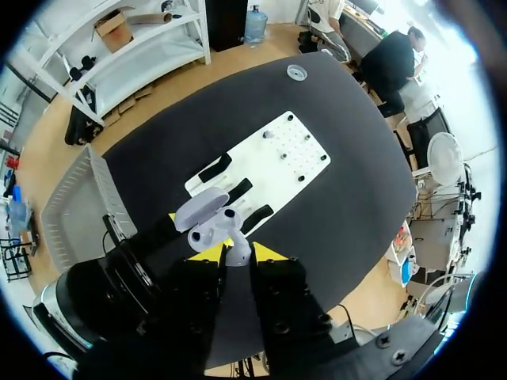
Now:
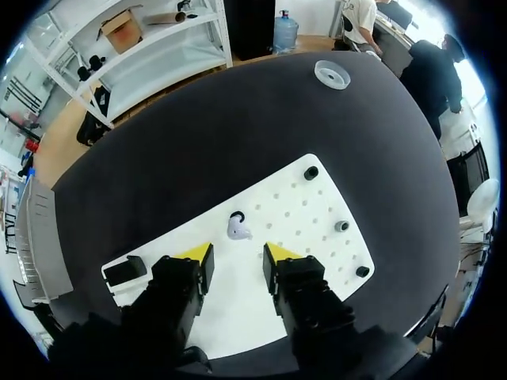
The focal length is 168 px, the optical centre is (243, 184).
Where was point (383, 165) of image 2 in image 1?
[325, 115]
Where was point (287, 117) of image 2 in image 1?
[276, 96]
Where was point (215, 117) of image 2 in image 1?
[243, 97]
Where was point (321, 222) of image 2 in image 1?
[298, 136]
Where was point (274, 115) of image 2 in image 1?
[270, 96]
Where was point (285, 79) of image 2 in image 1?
[272, 77]
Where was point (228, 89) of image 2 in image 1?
[245, 83]
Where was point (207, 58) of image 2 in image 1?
[186, 52]
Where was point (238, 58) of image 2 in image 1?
[214, 50]
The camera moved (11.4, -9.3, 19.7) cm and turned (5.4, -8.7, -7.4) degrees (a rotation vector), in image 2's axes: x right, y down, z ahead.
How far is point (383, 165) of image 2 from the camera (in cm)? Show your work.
In image 1: (325, 115)
Lens distortion: too large to triangulate
Estimated depth ≈ 16.1 cm
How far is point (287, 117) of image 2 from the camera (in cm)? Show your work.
In image 1: (276, 96)
Lens distortion: too large to triangulate
Estimated depth ≈ 18.1 cm
